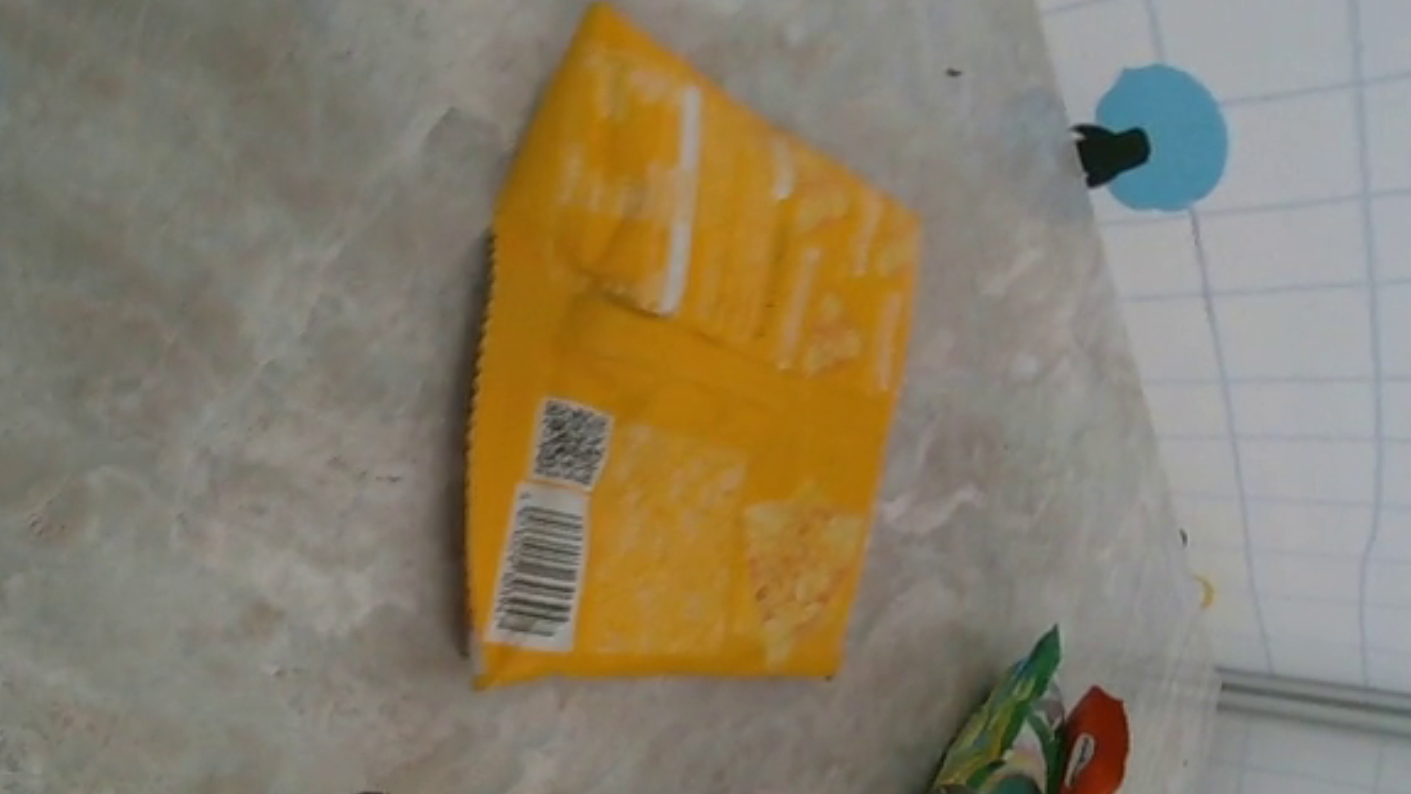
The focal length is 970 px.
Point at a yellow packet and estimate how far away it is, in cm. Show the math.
Location: (689, 357)
Edges: (652, 675), (723, 92)
Size in the image = sqrt((723 - 652)**2 + (675 - 92)**2) = 587 px
Physical size ~ 12.4 cm
Depth = focal length * physical size / size in the image = 970 * 12.4 / 587 = 20.5 cm
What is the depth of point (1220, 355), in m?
0.574
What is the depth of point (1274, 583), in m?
0.758
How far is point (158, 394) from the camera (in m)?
0.139
